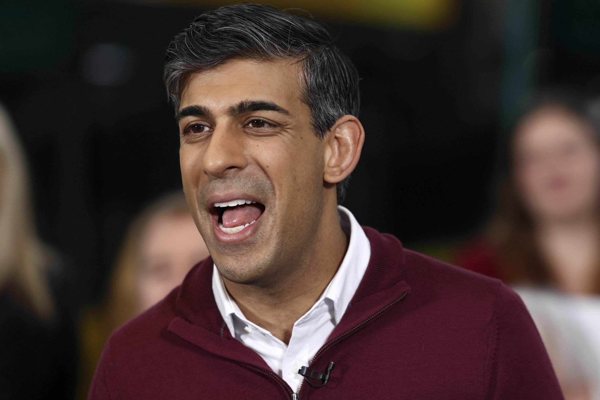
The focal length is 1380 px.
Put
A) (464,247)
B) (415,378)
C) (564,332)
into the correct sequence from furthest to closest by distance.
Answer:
(464,247) → (564,332) → (415,378)

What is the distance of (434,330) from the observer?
294 centimetres

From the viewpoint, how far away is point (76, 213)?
820 centimetres

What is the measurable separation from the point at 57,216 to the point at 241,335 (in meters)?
5.25

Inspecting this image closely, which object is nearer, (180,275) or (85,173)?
(180,275)

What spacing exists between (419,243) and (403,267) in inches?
310

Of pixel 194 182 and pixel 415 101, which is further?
pixel 415 101

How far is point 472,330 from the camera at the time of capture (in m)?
2.93

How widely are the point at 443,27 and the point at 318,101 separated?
8.28 m

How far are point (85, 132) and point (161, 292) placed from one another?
2758mm

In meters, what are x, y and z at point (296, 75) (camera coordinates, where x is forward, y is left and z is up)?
(2.86, 0.01, 0.26)

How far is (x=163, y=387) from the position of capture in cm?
298

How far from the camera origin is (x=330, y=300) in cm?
296

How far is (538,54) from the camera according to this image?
10.4 metres

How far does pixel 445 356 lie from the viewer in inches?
113

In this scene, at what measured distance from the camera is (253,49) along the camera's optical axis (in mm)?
2769

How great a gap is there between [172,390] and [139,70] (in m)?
5.71

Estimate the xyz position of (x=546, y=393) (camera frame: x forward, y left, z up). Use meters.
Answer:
(2.96, -0.53, -0.41)

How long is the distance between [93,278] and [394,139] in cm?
298

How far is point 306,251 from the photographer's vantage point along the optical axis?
297 cm

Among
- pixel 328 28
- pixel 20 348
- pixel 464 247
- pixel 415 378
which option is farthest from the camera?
pixel 464 247

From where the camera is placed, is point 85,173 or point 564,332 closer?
point 564,332

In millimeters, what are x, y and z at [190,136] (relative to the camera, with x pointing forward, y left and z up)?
(2934, 232, 135)
